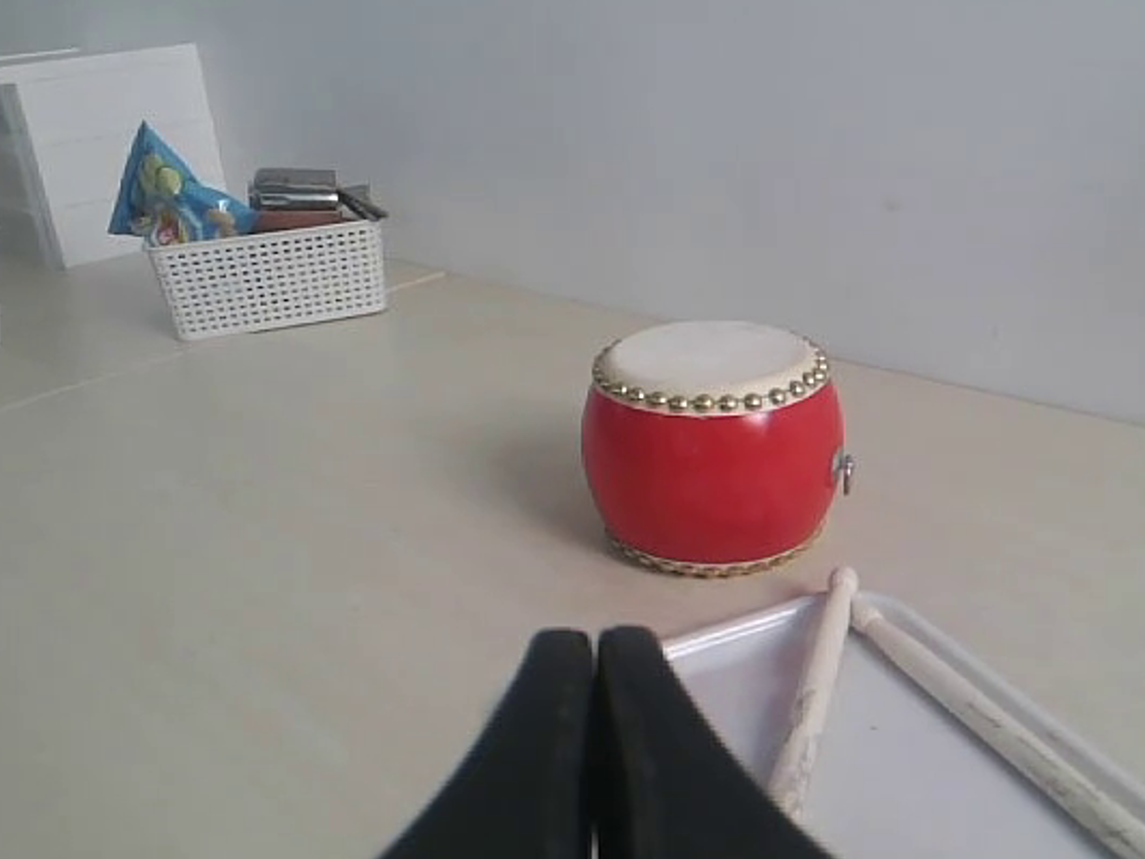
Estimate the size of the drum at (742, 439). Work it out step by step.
Actual span ≈ 13.3 cm
Endpoints: (588, 477), (839, 416)
Apparent span = √((839 - 588)² + (477 - 416)²) = 258 px
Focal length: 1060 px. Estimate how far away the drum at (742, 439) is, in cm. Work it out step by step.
Depth = focal length × actual span / apparent span = 1060 × 13.3 / 258 = 54.6 cm
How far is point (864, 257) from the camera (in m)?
0.783
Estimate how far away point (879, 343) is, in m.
0.801
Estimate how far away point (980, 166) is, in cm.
69.6
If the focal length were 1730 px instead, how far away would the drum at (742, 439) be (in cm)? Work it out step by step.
Depth = focal length × actual span / apparent span = 1730 × 13.3 / 258 = 89.2 cm
